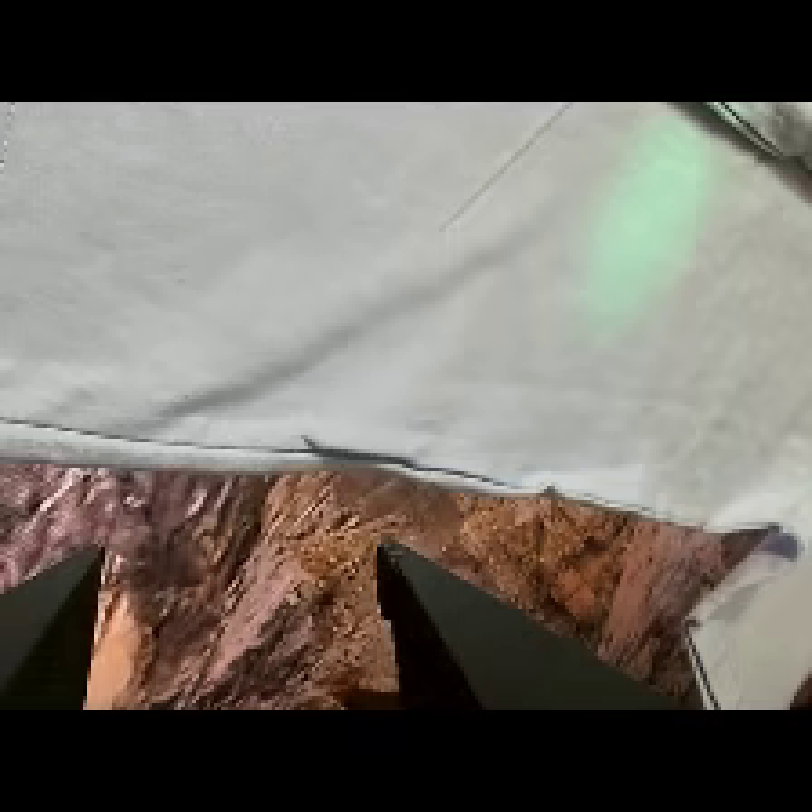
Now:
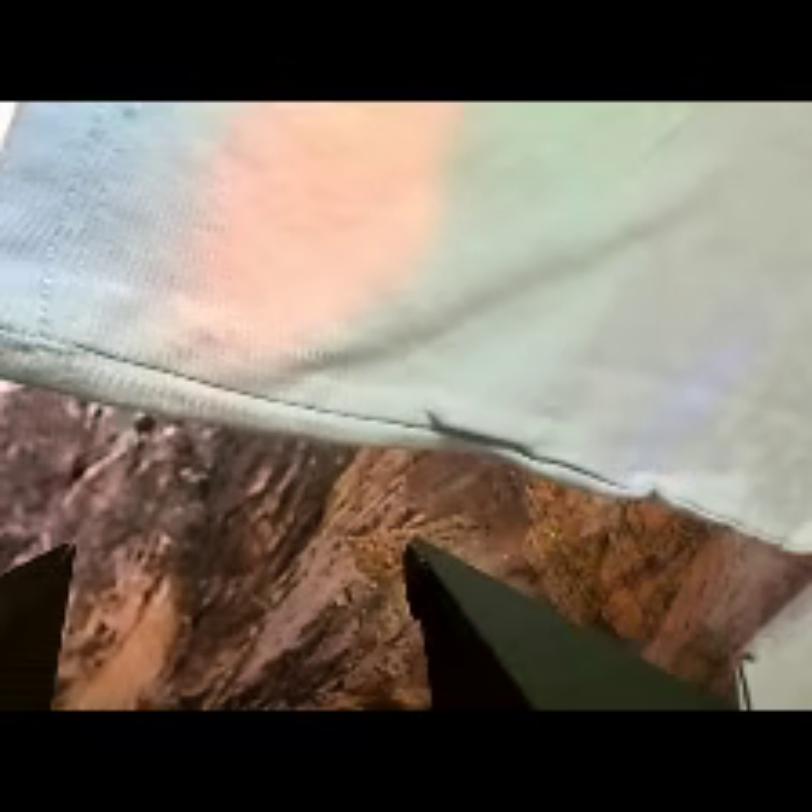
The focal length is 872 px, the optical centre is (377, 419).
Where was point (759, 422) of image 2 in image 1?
[644, 414]
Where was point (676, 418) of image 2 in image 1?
[557, 419]
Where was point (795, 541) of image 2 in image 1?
[715, 523]
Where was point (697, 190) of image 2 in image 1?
[528, 215]
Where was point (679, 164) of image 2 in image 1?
[504, 196]
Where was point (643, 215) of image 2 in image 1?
[480, 243]
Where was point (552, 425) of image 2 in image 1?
[432, 438]
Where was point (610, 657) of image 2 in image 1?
on the gripper
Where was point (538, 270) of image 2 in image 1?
[387, 302]
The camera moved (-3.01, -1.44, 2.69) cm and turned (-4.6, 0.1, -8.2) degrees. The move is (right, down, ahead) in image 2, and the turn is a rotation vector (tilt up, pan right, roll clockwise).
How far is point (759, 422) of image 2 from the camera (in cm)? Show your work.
Match in image 1: (644, 414)
Lens distortion: small
Corrected for the turn = (644, 414) rotated by (4.6, -0.1, 8.2) degrees = (646, 382)
Disparity in x = 646 − 759 = -113 px
Pixels from centre = 646 − 377 = 269 px
Depth = (focal length × move right − pixels from centre × move ahead) ÷ disparity = (872 × (-3.01) − 269 × 2.69) ÷ (-113) = (-2624.72 − 723.61) ÷ (-113) = -3348.33 ÷ (-113) = 29.6 cm
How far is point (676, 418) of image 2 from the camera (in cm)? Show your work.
Match in image 1: (557, 419)
Lens distortion: small
Corrected for the turn = (557, 419) rotated by (4.6, -0.1, 8.2) degrees = (559, 375)
Disparity in x = 559 − 676 = -117 px
Pixels from centre = 559 − 377 = 182 px
Depth = (focal length × move right − pixels from centre × move ahead) ÷ disparity = (872 × (-3.01) − 182 × 2.69) ÷ (-117) = (-2624.72 − 489.58) ÷ (-117) = -3114.3 ÷ (-117) = 26.6 cm
